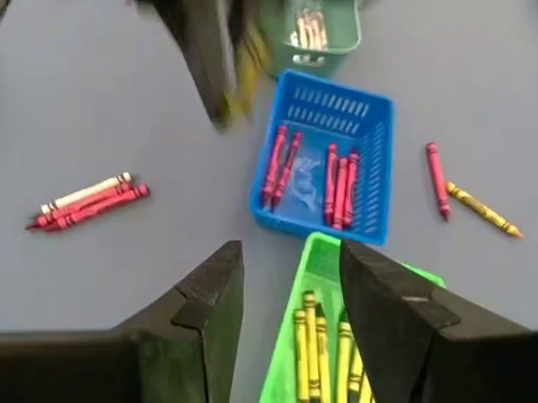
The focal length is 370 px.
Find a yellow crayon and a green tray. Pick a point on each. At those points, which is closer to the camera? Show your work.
Yellow crayon: at (461, 195), depth ~ 37.6 cm
Green tray: at (318, 269), depth ~ 31.5 cm
Comparison: 31.5 < 37.6
Answer: green tray
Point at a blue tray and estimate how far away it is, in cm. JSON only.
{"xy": [341, 115], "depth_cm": 36.8}
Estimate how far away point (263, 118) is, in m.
0.386
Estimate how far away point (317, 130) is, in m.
0.387
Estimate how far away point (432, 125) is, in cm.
41.8
